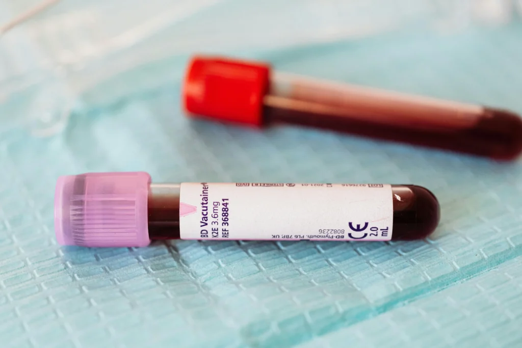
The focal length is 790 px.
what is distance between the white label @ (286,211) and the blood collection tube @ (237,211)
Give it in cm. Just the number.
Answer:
1
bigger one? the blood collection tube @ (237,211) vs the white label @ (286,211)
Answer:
blood collection tube
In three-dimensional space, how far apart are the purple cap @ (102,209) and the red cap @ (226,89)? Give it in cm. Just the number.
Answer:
5
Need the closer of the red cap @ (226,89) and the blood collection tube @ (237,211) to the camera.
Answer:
blood collection tube
